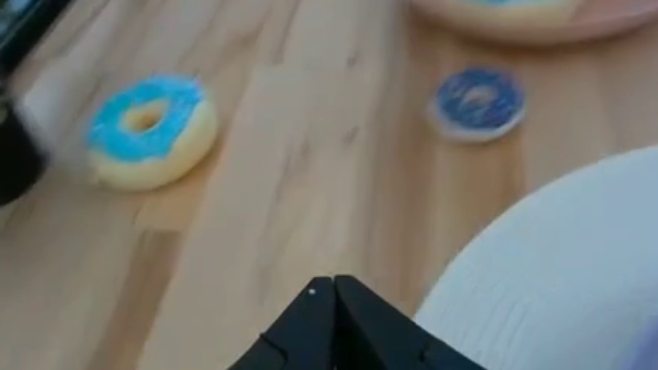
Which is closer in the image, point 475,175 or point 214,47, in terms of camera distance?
point 475,175

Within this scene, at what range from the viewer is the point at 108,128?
0.29 m

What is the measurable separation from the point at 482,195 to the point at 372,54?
0.453 ft

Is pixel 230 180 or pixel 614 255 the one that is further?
pixel 230 180

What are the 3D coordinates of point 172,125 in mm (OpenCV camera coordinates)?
(-90, -34, 282)

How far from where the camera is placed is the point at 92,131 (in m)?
0.29

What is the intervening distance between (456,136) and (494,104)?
2.6 cm

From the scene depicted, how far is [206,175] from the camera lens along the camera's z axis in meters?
0.29

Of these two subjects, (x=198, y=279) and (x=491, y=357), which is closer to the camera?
(x=491, y=357)

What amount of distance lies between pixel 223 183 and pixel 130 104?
8.1 cm

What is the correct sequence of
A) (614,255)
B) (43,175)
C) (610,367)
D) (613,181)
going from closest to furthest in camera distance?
1. (610,367)
2. (614,255)
3. (613,181)
4. (43,175)

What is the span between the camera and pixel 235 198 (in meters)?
0.28

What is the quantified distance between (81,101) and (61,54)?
0.08m

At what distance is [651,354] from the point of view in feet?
0.55

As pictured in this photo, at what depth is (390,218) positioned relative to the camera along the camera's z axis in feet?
0.83

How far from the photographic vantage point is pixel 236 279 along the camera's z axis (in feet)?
0.79

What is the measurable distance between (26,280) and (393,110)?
23.3cm

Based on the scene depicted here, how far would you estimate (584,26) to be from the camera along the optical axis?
0.964ft

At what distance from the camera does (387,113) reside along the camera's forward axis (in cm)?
30.1

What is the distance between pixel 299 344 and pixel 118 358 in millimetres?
188

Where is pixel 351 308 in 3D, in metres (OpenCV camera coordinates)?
(0.004, 0.022, 0.087)

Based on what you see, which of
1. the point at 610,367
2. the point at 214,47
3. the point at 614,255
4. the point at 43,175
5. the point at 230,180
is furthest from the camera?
the point at 214,47

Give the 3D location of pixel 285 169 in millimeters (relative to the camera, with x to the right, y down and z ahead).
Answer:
(-26, -8, 285)
